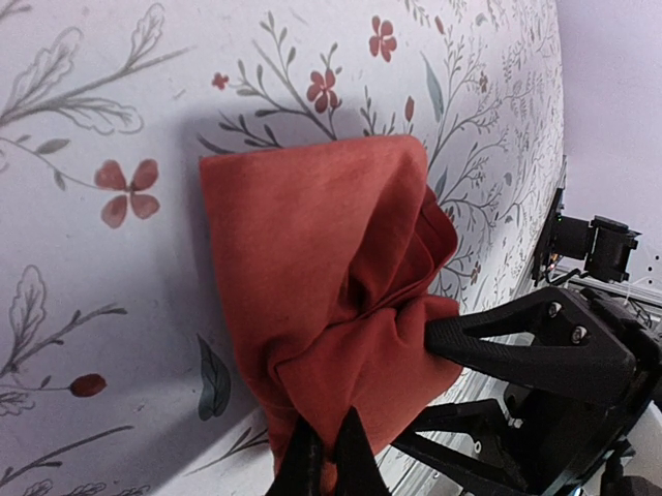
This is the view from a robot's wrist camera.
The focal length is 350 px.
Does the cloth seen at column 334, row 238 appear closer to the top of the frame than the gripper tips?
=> Yes.
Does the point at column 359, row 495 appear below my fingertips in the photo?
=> Yes.
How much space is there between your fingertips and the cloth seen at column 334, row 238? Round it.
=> 5 cm.
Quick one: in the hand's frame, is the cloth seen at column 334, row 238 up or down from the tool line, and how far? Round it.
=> Up by 5 cm.
